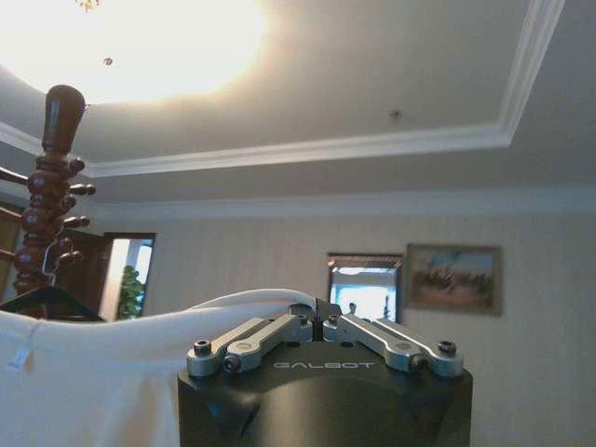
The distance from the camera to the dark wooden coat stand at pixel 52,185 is 0.88 m.
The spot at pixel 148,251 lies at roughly 4.71 m from the camera.
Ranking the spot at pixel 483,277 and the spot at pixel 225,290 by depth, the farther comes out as the spot at pixel 225,290.
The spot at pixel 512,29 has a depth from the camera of 1.69 m.
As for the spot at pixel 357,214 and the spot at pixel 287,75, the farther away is the spot at pixel 357,214.
